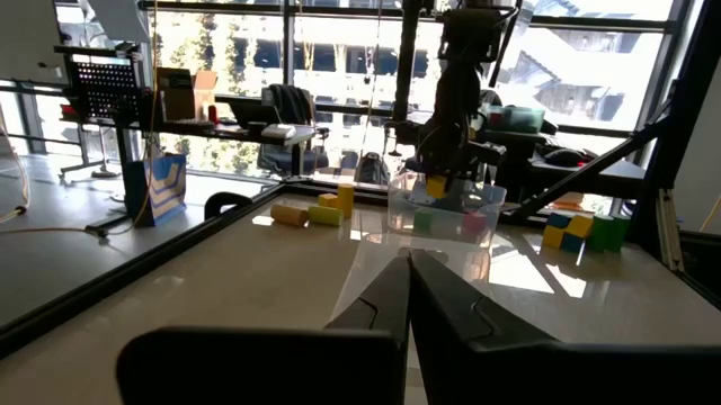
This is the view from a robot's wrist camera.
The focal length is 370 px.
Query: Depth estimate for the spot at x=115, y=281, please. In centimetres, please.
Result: About 40.8 centimeters.
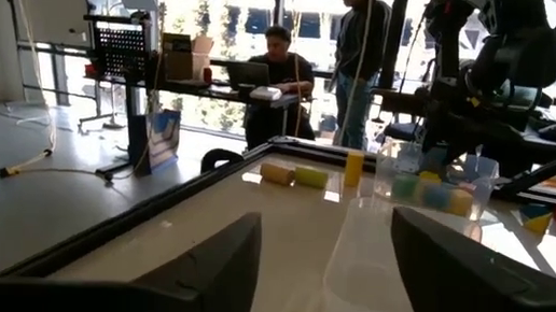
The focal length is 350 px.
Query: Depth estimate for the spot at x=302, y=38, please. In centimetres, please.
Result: About 328.9 centimeters.
